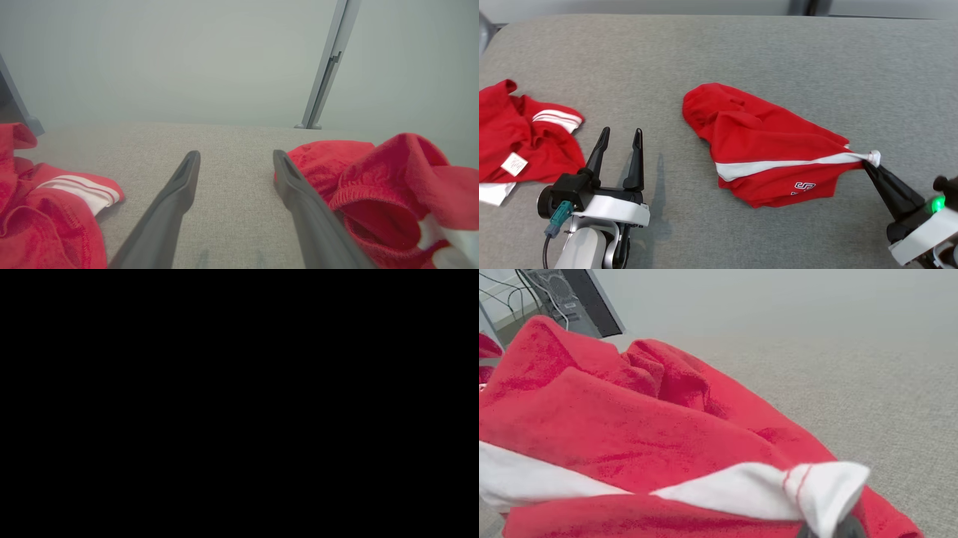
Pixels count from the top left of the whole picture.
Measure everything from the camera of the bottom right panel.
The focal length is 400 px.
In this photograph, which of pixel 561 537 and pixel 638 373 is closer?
pixel 561 537

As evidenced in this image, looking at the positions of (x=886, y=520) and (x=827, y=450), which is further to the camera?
(x=827, y=450)

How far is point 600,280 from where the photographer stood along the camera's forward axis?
1121 mm

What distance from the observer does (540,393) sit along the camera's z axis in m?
0.21

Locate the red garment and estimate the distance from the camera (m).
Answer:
[628, 494], 0.156 m

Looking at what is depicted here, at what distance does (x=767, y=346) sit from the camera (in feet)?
1.45

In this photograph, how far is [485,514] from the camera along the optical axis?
13.67 inches

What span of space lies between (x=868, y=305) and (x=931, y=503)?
0.56 meters

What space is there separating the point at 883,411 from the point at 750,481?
166 mm

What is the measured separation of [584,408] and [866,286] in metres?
0.58

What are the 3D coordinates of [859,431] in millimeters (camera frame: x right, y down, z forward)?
(87, 16, 246)

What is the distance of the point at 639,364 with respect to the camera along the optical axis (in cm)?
23.6

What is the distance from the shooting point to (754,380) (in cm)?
36.6

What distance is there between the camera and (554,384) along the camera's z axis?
0.20 m

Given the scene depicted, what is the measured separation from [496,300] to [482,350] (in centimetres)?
153.0

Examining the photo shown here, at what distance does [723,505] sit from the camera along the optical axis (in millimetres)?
129

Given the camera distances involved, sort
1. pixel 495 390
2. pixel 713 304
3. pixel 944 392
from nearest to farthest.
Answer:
pixel 495 390, pixel 944 392, pixel 713 304

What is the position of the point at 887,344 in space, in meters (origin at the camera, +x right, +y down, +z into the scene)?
(0.150, -0.056, 0.357)
